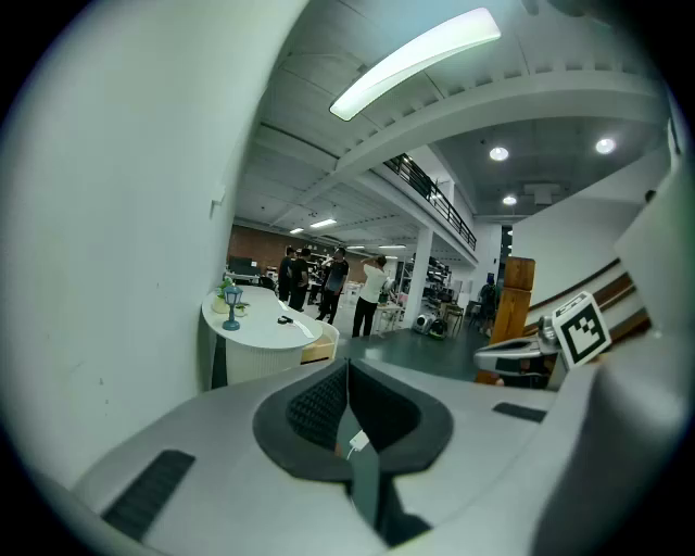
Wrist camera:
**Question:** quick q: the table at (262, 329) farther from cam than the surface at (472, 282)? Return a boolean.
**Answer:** False

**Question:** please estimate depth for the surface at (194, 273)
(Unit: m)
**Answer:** The surface at (194, 273) sits about 0.565 m away.

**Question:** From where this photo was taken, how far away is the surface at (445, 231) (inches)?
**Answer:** 156.2 in or so.

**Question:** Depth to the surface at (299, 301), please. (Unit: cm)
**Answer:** Roughly 300.6 cm from the viewpoint.

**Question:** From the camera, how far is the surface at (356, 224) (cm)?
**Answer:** Looks like 464.8 cm.

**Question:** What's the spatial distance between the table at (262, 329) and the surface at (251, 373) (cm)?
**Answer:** Best guess: 20.7 cm.

